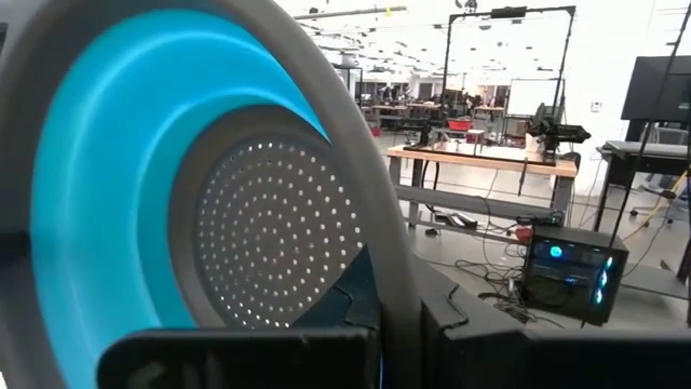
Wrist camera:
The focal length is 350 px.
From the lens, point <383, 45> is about 16.8 feet away.
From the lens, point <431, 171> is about 11.0 feet away.
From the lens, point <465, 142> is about 9.2 feet away.
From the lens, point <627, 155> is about 6.8 feet away.
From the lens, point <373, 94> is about 17.8 feet away.
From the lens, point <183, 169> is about 0.6 feet away.
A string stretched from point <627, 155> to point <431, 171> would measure 5.1 feet.
